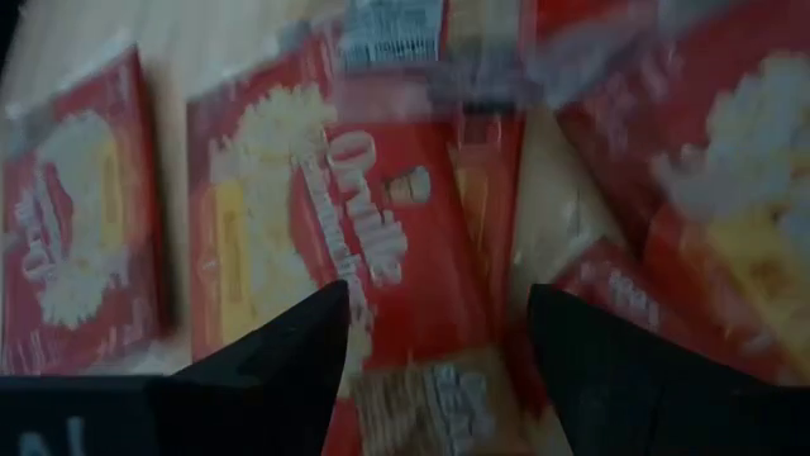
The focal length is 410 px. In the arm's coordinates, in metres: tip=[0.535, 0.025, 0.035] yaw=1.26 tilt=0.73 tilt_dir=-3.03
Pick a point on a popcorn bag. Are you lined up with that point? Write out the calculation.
Popcorn bag: at (80, 208)
Going straight down, the gripper lands at: (452, 306)
Offset right in the image ≈ -0.198 m
Offset up in the image ≈ 0.059 m
Image right, in the arm's axes = (cos(yaw), sin(yaw)) = (cos(1.26), sin(1.26)) = (0.306, 0.952)
Image up, in the arm's axes = (-sin(yaw), cos(yaw)) = (-0.952, 0.306)
Move = offset right * image right + offset up * image up = -0.198 * (0.306, 0.952) + 0.059 * (-0.952, 0.306) = (-0.117, -0.170) m
Goal = tip + move = (0.535, 0.025) + (-0.117, -0.170) = (0.418, -0.145) m
Length of the move = sqrt((-0.117)^2 + (-0.170)^2) = 0.206 m
Lined up (within 0.02 m)? 0.206 >= 0.02, so no
